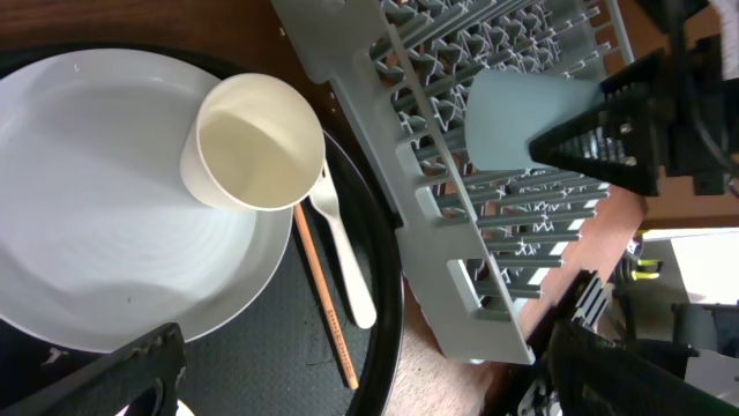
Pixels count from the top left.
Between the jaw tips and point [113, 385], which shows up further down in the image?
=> point [113, 385]
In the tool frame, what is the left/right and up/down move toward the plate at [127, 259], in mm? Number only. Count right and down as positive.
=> (-155, 61)
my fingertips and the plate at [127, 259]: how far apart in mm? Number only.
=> 210
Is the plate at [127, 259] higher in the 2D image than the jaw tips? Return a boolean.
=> true
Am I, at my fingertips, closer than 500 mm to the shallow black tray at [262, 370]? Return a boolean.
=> true
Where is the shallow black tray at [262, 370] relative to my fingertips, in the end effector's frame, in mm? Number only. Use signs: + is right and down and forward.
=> (-81, 161, 128)
